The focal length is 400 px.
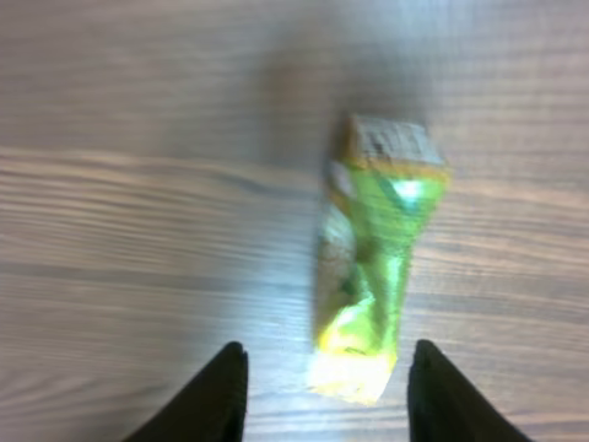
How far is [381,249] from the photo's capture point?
0.532ft

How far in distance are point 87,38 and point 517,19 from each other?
0.673 feet

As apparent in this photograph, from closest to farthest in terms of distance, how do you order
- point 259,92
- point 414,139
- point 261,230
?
point 414,139, point 259,92, point 261,230

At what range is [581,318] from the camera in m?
0.236

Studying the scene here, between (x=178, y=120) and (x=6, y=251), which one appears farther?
(x=6, y=251)

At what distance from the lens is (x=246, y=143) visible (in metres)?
0.214

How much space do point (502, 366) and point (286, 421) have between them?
0.521 feet

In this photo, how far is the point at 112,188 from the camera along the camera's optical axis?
23.2cm

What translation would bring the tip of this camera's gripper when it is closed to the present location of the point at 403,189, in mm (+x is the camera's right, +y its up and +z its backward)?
(36, 46, -55)

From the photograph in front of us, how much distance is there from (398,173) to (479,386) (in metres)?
0.196

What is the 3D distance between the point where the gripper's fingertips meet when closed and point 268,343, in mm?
180

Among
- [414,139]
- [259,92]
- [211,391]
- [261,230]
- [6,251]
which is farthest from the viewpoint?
[6,251]

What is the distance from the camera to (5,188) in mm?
239

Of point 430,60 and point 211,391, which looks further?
point 430,60

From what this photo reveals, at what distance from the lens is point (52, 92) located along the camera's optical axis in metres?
0.214

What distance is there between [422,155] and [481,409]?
0.116 meters

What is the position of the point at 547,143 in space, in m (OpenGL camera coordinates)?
(0.131, 0.040, -0.196)

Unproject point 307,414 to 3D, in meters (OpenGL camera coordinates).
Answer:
(0.010, -0.142, -0.291)

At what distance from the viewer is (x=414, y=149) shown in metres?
0.166

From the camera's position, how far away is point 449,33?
182 mm

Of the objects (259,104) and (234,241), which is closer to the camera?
(259,104)

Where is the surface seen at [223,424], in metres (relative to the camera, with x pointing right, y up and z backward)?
(-0.013, -0.039, -0.076)

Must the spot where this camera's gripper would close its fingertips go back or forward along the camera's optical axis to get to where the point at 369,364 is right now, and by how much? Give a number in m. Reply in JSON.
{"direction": "forward", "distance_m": 0.098}

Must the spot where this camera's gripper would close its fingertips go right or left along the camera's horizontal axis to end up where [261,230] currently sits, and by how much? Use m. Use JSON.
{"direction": "left", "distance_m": 0.024}

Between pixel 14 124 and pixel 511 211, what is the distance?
0.275 m

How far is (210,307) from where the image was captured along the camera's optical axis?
0.852 ft

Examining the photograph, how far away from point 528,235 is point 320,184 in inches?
4.79
